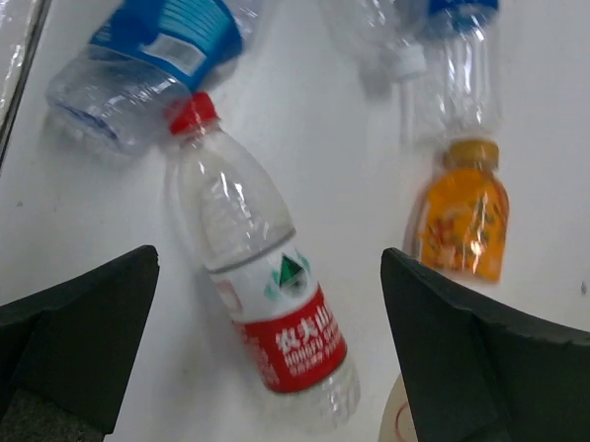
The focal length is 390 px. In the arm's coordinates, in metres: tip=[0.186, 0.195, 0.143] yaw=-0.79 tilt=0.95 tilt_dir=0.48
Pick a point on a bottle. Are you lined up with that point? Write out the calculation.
Bottle: pixel (239, 223)
Going straight down, the gripper lands at: (216, 241)
Error right in the picture ≈ 0.013 m
Error up in the picture ≈ 0.010 m
Picture right, in the arm's axes = (cos(yaw), sin(yaw)) = (cos(-0.79), sin(-0.79)) = (0.704, -0.710)
Picture up, in the arm's axes = (-sin(yaw), cos(yaw)) = (0.710, 0.704)
Move = error right · picture right + error up · picture up = 0.013 · (0.704, -0.710) + 0.010 · (0.710, 0.704) = (0.016, -0.002) m
Target = tip + move = (0.186, 0.195) + (0.016, -0.002) = (0.202, 0.193) m
Length of the move = √(0.016² + (-0.002)²) = 0.016 m
Lined up (within 0.02 m)? 0.016 < 0.02, so yes
